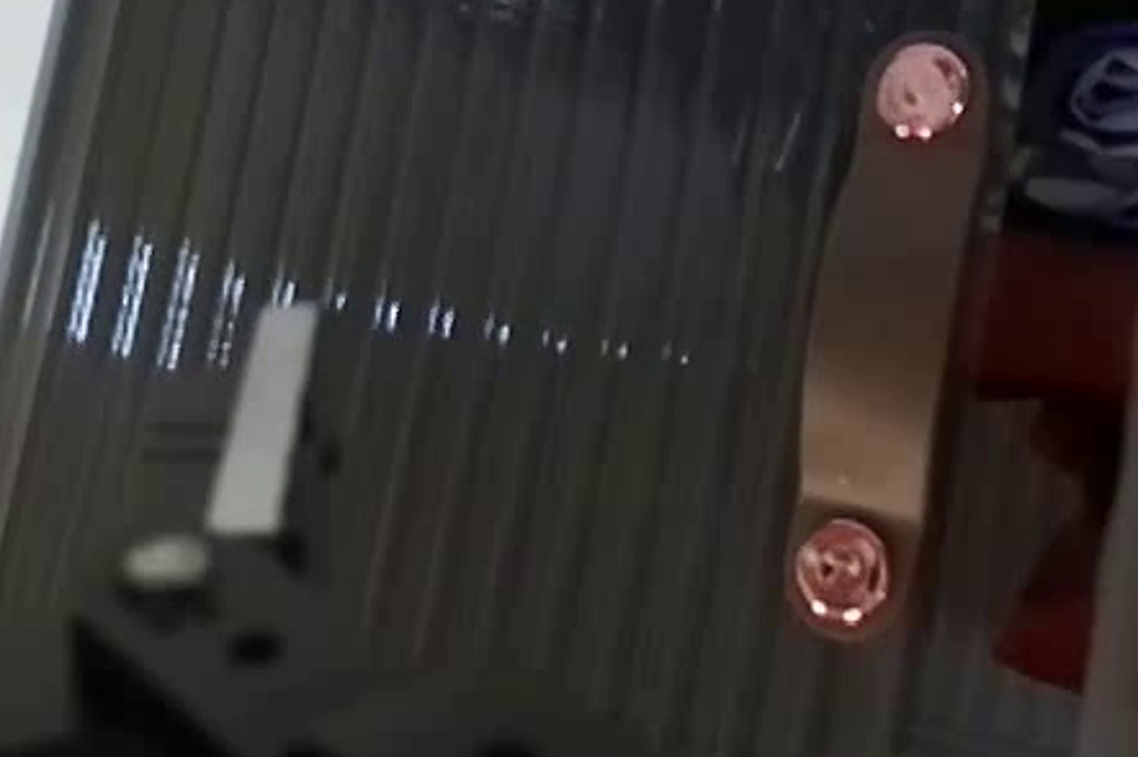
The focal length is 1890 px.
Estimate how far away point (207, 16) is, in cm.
37.0
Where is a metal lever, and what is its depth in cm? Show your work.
Pixel: (889, 325)
Opposite edges: (852, 639), (924, 38)
Apparent size = sqrt((924 - 852)^2 + (639 - 38)^2) = 605 px
True size ≈ 9.2 cm
Depth = focal length * true size / apparent size = 1890 * 9.2 / 605 = 28.7 cm
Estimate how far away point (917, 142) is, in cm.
28.9
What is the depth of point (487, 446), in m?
0.325
